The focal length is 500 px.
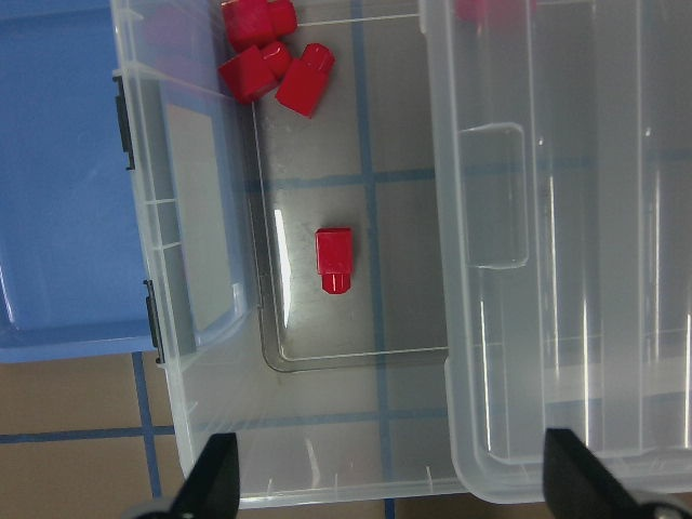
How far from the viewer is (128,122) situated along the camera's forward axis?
28.4 cm

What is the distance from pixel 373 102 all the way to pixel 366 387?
0.27 m

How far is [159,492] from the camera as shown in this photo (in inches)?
20.32

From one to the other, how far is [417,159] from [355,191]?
6.3cm

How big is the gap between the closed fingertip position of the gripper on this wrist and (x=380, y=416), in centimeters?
34.4

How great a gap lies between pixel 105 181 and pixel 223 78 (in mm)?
151

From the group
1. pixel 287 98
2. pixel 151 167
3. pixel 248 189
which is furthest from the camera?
pixel 248 189

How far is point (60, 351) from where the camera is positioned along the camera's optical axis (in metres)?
0.46

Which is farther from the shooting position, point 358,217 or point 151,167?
point 358,217

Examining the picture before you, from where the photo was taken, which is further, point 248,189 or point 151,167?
point 248,189

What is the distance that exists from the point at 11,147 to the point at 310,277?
296mm

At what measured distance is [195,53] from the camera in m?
0.36

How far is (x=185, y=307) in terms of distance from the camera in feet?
1.06

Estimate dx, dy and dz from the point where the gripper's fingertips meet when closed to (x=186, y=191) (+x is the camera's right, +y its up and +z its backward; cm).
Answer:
(-12.0, 10.3, -17.1)

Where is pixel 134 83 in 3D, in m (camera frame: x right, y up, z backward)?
(-0.120, 0.100, -0.282)

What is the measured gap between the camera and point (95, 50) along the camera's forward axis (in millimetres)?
439

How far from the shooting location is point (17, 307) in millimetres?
479

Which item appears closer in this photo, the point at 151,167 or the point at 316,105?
the point at 151,167

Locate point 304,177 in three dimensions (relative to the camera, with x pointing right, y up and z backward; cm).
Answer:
(-4.0, 7.6, -45.5)

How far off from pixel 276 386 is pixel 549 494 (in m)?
0.37

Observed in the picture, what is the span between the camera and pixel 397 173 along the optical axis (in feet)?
1.49

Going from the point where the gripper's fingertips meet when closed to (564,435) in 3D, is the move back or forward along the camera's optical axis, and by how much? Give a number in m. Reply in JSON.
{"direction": "back", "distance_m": 0.023}

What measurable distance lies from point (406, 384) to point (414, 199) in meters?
0.18

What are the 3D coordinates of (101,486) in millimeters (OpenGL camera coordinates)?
(-255, -231, -515)

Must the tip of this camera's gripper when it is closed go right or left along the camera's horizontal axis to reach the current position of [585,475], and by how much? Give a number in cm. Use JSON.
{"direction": "right", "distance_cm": 4.4}

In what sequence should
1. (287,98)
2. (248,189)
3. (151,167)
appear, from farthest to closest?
(248,189), (287,98), (151,167)

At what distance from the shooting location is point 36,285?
1.559 ft
